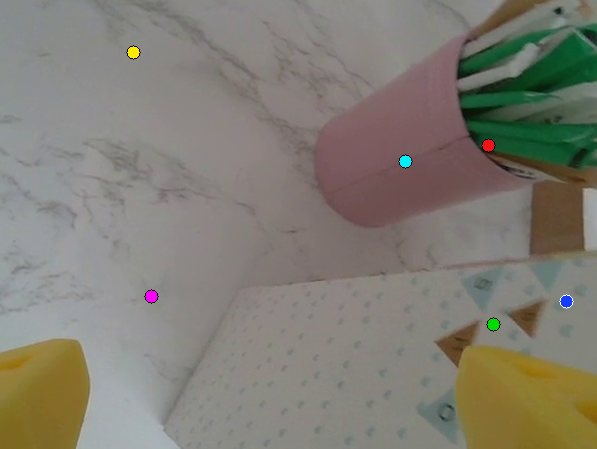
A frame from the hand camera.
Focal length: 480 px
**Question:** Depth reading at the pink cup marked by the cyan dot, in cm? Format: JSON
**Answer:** {"value_cm": 31.6}

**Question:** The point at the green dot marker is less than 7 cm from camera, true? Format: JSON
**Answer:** {"value": false}

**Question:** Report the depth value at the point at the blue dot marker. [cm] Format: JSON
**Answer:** {"value_cm": 13.2}

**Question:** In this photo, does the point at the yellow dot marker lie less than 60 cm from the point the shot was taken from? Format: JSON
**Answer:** {"value": true}

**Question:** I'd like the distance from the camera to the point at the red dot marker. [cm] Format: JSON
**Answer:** {"value_cm": 26.4}

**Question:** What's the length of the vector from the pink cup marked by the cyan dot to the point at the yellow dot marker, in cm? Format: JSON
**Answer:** {"value_cm": 21.3}

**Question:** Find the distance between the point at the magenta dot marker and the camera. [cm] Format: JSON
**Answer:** {"value_cm": 32.4}

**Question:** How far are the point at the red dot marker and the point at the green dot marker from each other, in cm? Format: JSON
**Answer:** {"value_cm": 14.6}

